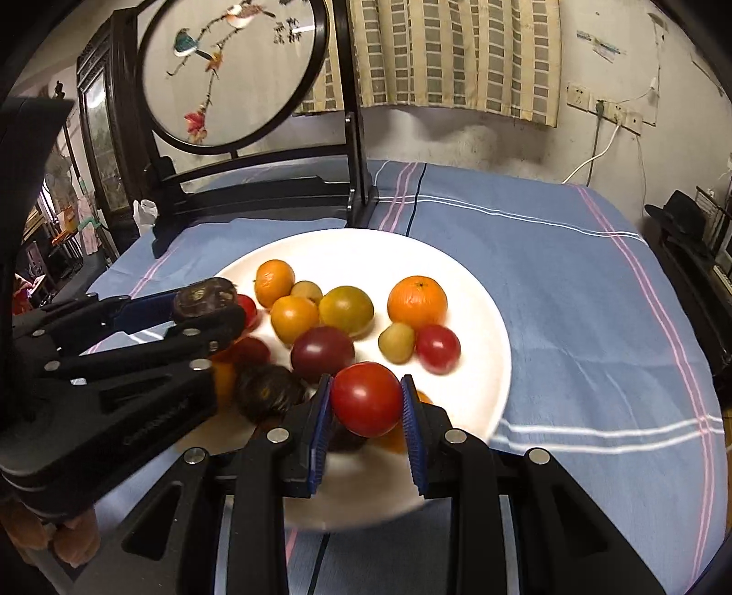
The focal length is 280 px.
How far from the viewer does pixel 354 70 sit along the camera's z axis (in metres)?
0.218

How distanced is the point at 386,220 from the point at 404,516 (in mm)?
324

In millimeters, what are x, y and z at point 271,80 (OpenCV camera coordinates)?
(-112, -271, 234)

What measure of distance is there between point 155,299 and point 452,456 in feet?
0.537

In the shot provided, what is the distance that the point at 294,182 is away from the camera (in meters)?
0.327

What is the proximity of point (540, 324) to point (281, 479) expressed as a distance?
9.13 inches

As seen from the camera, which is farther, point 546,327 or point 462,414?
point 546,327

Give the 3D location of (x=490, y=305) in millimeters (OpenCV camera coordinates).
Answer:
(91, -4, 195)

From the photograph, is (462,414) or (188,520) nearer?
(188,520)

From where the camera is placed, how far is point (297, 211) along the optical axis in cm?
39.2

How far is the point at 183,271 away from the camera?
12.26 inches

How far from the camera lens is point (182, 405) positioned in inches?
2.60

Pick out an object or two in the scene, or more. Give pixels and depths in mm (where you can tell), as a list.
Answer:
- red tomato (366, 398): 102 mm
- round embroidered screen (229, 69)
- white plate (366, 247): 268 mm

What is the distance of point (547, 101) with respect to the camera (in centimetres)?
50.4

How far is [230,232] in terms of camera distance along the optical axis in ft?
1.192

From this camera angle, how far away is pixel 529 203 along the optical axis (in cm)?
36.9

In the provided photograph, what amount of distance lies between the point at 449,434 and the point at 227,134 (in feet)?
1.315

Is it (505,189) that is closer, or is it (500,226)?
(500,226)
